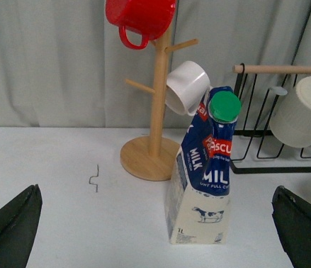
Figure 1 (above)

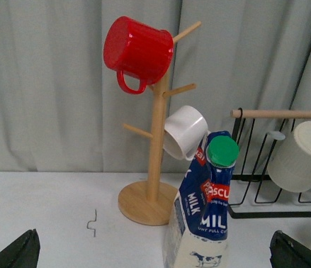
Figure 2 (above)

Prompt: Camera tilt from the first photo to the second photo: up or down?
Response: Up.

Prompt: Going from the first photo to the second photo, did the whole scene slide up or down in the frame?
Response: Down.

